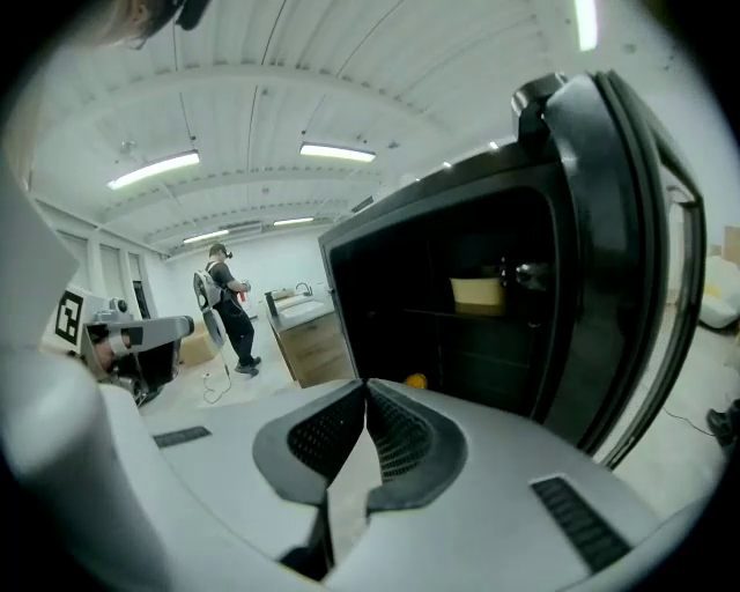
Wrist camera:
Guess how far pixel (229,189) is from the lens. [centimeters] 260.5 centimeters
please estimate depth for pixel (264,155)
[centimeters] 207.1 centimeters
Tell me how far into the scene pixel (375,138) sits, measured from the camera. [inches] 92.8 inches
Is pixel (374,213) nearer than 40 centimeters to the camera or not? yes
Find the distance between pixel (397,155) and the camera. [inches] 119.6 inches
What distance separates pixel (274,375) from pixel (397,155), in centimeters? 437.9 centimeters
